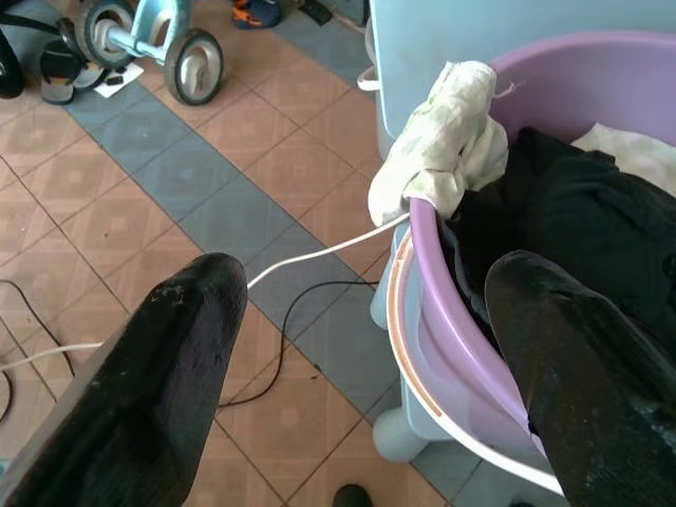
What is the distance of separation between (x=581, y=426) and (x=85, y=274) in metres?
1.064

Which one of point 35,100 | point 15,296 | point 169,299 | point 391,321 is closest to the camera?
point 169,299

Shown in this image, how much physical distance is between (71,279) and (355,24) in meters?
0.987

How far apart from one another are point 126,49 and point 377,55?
39.63 inches

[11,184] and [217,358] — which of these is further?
[11,184]

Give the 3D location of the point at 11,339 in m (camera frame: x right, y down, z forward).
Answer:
(-0.693, 0.181, 0.890)

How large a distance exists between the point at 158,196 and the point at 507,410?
96.8cm

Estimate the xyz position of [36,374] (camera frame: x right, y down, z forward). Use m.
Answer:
(-0.619, 0.246, 0.861)

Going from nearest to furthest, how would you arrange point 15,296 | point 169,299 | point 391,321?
point 169,299, point 391,321, point 15,296

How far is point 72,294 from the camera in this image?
92.5 centimetres

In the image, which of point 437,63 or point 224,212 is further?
point 224,212

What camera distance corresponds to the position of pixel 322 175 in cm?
101.4

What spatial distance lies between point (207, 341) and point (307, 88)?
1.138m

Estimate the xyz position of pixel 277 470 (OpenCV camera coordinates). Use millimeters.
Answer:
(-116, 393, 769)

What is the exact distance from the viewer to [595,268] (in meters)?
0.286

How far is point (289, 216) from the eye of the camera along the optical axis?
977 millimetres

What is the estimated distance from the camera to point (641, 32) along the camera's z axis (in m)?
0.334

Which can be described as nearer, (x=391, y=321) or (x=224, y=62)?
(x=391, y=321)

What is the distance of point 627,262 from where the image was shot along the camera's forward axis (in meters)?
0.286

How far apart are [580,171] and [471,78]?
104 millimetres

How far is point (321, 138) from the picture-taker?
105.4cm

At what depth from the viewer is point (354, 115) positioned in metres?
1.080

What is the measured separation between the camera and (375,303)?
32.59 inches
